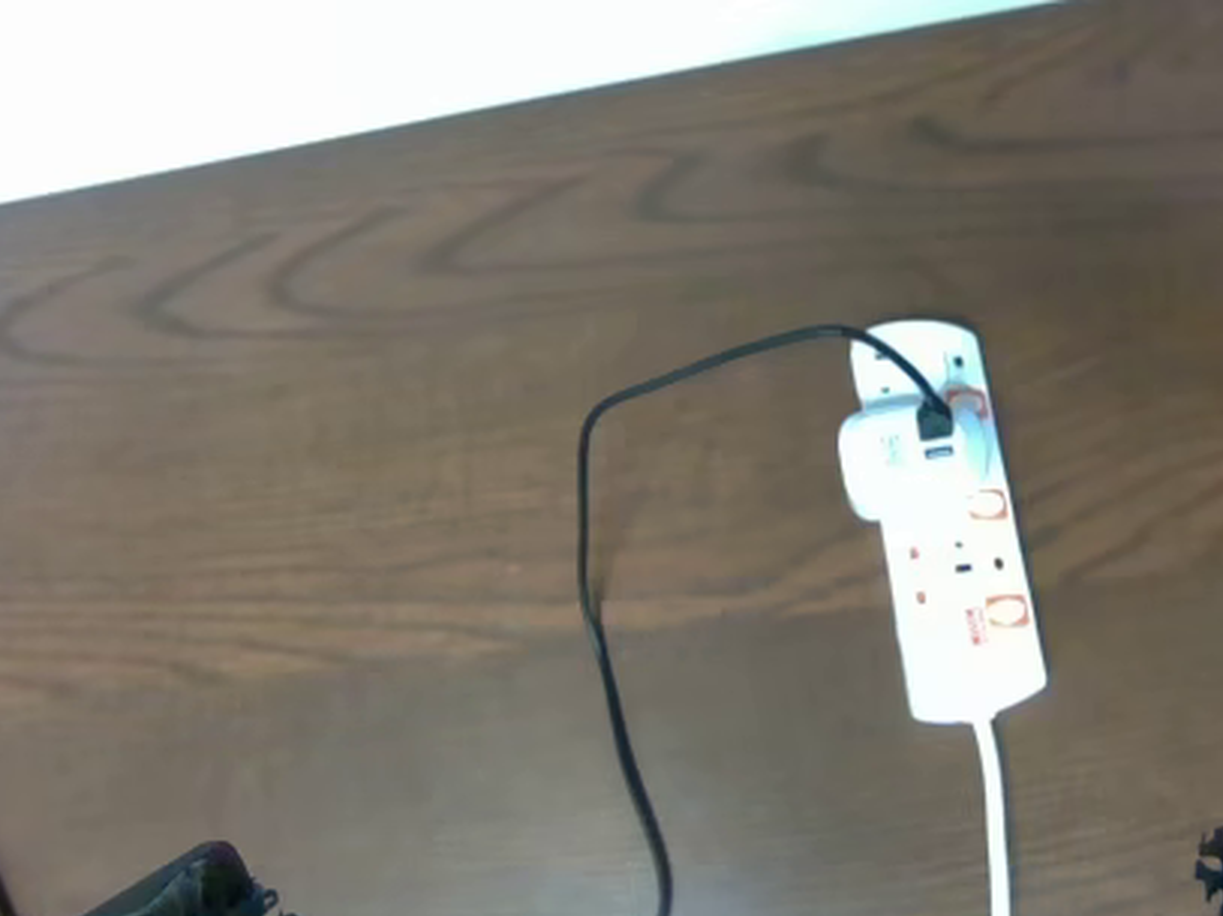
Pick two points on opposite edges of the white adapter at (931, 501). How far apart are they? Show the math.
True size ≈ 20.7 cm
Edges: (892, 322), (979, 718)
Apparent size = √((979 - 892)² + (718 - 322)²) = 405 px
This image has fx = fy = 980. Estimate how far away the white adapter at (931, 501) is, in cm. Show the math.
Distance from the camera = focal length × true size / apparent size = 980 × 20.7 / 405 = 50.1 cm
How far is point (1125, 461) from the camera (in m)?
0.503
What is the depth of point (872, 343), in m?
0.511
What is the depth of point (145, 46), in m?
0.555
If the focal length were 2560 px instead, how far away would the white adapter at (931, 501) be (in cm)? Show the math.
Distance from the camera = focal length × true size / apparent size = 2560 × 20.7 / 405 = 130.8 cm
